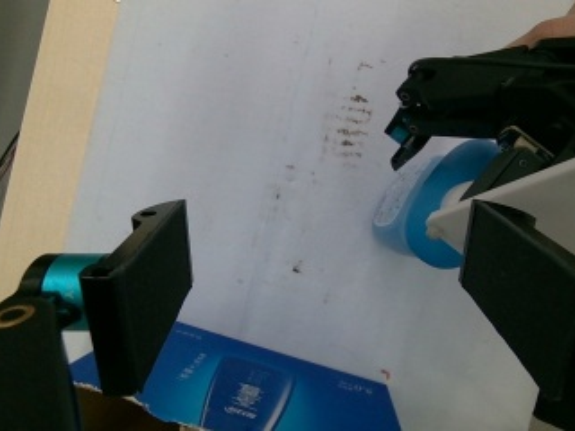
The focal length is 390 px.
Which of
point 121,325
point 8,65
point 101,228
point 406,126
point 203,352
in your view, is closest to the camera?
point 121,325

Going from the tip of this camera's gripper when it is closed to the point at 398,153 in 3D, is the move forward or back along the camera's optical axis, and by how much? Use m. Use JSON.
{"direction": "forward", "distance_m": 0.125}

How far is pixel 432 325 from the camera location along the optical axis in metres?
0.38

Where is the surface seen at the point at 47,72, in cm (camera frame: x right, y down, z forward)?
(-26.4, -15.8, 43.0)

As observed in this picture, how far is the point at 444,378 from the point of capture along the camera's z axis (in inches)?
14.99

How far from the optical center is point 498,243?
89mm

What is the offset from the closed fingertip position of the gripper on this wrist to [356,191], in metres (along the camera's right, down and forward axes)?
(0.057, -0.032, 0.273)

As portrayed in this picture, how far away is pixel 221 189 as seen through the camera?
400 millimetres

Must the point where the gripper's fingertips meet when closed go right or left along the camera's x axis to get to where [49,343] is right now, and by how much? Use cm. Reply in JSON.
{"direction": "left", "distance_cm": 4.7}

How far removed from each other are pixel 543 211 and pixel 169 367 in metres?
0.28

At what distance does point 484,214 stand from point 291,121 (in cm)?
31.5

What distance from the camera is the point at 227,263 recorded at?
1.313 ft

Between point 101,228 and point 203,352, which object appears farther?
point 101,228

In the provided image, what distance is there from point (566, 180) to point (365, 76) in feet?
0.98

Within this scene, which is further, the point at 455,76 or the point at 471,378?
the point at 471,378

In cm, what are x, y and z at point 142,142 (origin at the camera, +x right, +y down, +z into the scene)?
(-15.0, -7.6, 40.7)

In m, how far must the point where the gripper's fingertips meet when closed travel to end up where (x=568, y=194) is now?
0.07

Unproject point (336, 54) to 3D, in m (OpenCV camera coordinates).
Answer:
(0.049, -0.160, 0.387)

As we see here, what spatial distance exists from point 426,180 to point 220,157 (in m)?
0.23

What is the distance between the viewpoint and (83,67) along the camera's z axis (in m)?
0.42

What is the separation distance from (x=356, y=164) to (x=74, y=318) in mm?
338

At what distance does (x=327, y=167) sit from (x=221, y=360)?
0.21 metres

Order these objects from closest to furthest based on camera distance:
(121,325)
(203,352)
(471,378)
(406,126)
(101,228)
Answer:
(121,325), (406,126), (203,352), (471,378), (101,228)

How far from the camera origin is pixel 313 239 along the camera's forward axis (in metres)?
0.39

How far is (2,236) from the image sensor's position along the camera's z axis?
438mm

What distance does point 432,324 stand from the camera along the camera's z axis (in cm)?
38.1

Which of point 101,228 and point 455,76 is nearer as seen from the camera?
point 455,76
